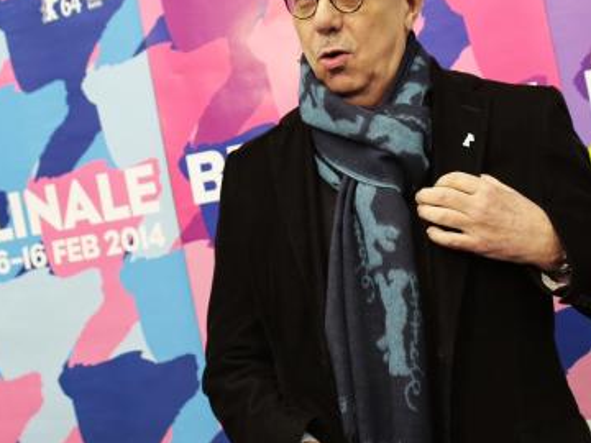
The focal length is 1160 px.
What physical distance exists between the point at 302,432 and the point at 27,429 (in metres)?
1.59

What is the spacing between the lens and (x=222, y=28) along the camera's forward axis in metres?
2.53

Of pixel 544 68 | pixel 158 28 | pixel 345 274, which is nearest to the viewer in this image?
pixel 345 274

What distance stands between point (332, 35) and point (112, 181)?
1298mm

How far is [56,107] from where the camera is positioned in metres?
2.76

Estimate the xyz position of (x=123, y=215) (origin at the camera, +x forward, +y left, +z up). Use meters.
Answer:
(2.70, 0.39, 0.02)

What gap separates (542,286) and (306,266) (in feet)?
1.01

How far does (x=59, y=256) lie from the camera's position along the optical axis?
9.21 ft

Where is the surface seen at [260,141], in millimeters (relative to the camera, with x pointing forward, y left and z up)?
(1644, 50, 113)

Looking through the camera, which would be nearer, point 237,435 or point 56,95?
point 237,435

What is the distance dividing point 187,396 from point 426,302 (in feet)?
4.20

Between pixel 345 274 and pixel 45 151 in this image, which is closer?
pixel 345 274

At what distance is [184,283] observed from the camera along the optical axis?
2.64 m

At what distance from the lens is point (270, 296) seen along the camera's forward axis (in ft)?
5.20

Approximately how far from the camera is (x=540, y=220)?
1367 mm

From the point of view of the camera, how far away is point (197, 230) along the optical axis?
2.61 m

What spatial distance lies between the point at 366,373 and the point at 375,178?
0.81 feet

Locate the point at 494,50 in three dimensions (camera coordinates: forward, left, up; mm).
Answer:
(2244, -393, 337)

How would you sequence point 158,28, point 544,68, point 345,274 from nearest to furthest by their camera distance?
1. point 345,274
2. point 544,68
3. point 158,28

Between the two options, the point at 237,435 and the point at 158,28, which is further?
the point at 158,28

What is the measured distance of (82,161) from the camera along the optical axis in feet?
9.00

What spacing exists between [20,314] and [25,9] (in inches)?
29.2

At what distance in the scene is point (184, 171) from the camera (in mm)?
2615
